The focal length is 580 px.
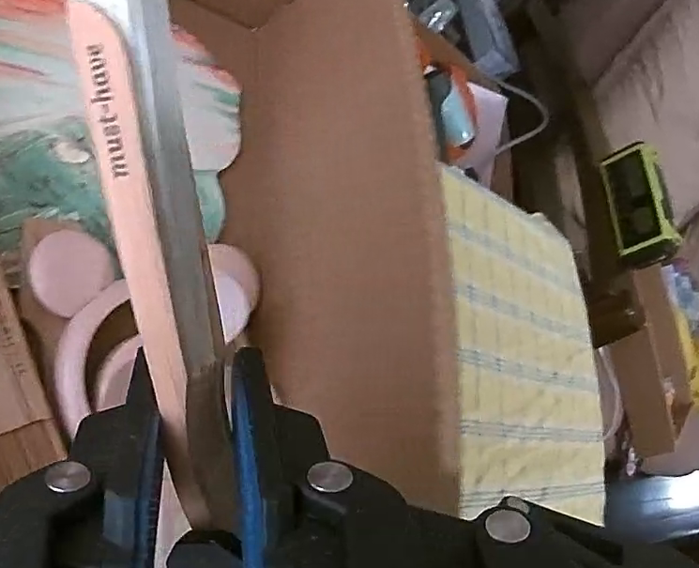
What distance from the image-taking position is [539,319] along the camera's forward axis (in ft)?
1.542

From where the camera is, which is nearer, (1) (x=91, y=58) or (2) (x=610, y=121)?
(1) (x=91, y=58)

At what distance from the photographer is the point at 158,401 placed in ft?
0.315

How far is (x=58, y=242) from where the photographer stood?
198 mm

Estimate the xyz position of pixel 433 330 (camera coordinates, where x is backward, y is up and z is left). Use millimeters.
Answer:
(-178, -15, -26)

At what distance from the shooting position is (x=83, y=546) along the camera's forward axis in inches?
2.69

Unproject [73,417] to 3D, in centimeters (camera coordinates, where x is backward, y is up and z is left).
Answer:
(-17.6, -4.8, 9.1)

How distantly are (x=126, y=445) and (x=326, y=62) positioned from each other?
22.3 centimetres

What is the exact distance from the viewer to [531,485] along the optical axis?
0.396m

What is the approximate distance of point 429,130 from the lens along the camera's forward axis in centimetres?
21.0

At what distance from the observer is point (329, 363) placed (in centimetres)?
21.0

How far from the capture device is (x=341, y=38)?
0.258m

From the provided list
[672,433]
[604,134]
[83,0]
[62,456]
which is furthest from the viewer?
[672,433]

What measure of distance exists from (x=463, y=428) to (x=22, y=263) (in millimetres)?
275

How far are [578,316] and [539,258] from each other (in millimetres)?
82

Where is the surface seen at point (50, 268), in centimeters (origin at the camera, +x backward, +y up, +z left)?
(-19.3, 0.4, 11.0)

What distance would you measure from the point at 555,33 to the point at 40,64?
40.05 inches

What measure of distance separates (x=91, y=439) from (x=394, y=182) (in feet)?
0.490

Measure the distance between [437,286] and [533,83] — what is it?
35.91 inches

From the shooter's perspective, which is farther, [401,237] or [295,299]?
[295,299]

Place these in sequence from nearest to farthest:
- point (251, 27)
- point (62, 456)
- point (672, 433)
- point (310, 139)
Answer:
point (62, 456) < point (310, 139) < point (251, 27) < point (672, 433)

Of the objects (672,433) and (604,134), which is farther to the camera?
(672,433)

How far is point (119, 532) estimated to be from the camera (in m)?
0.071
